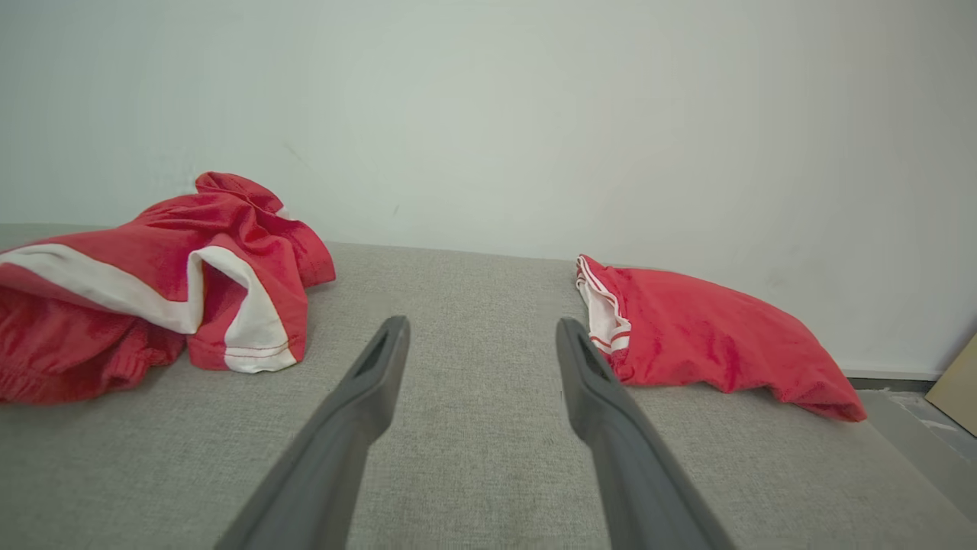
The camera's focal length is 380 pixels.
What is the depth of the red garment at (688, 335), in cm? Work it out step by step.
True span ≈ 19.4 cm
Endpoints: (589, 316), (836, 364)
Span in the image = √((836 − 589)² + (364 − 316)²) = 252 px
Depth = focal length × true span / span in the image = 380 × 19.4 / 252 = 29.3 cm
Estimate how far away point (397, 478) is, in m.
0.193
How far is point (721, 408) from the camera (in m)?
0.267
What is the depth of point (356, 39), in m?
0.519
